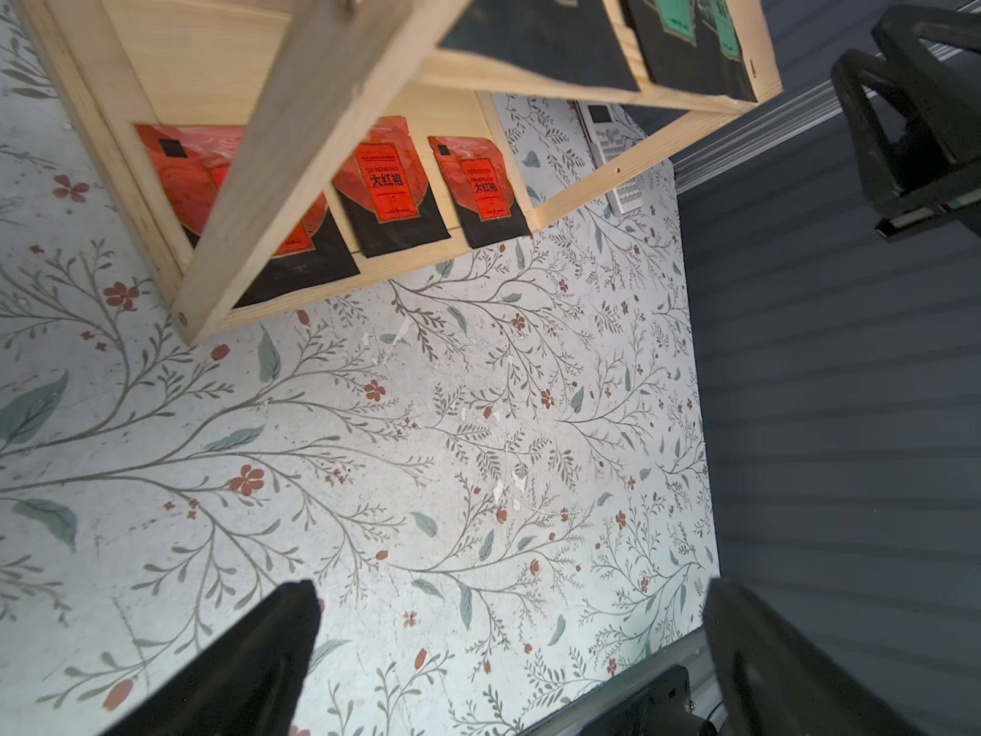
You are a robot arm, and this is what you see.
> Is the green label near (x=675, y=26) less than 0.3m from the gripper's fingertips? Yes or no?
yes
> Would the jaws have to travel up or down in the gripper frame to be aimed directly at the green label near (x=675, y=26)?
up
